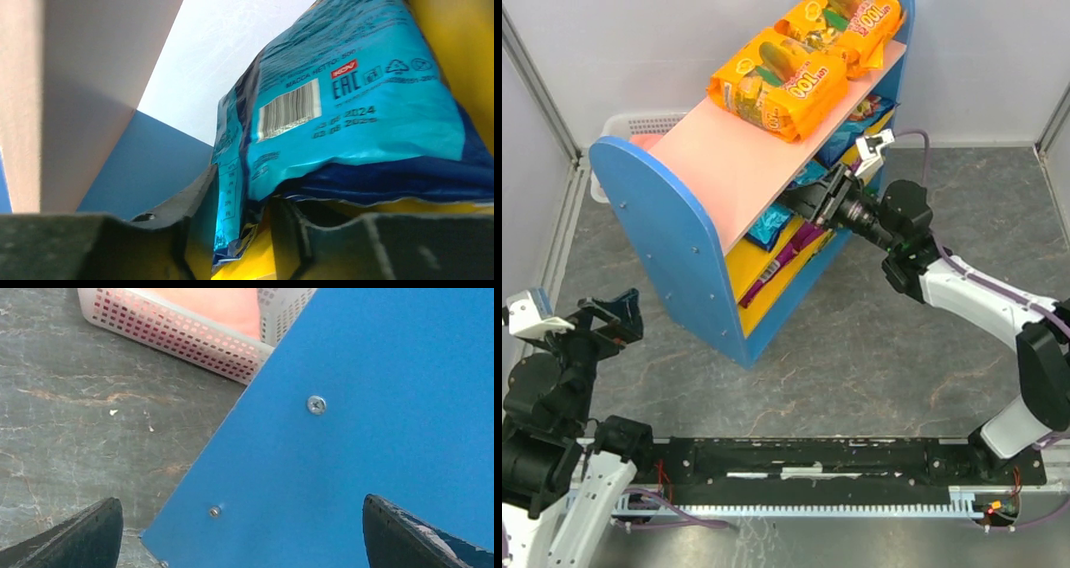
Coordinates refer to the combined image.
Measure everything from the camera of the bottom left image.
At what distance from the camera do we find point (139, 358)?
55.3cm

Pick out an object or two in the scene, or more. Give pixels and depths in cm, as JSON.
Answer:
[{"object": "white slatted basket", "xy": [168, 318], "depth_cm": 51.0}]

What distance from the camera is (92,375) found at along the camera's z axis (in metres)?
0.503

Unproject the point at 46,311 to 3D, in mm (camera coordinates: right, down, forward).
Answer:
(-251, -145, 528)

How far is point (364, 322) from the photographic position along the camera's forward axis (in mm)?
186

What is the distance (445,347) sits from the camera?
0.558 feet

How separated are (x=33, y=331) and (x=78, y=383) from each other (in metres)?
0.088

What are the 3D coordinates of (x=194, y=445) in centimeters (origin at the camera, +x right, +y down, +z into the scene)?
(-6.5, 2.1, 51.4)

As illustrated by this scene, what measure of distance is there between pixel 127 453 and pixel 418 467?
34.4cm

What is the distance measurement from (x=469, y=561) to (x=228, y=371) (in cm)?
52.0

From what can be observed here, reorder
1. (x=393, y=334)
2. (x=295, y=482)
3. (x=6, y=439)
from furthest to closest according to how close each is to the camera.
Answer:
(x=6, y=439) → (x=295, y=482) → (x=393, y=334)

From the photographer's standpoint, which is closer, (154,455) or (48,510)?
(48,510)

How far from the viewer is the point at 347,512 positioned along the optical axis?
237 millimetres

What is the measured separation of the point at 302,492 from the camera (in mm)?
253

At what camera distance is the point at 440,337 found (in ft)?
0.558

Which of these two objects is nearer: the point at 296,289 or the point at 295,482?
the point at 295,482

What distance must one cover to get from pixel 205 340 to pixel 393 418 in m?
0.376

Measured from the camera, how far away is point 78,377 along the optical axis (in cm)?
49.3
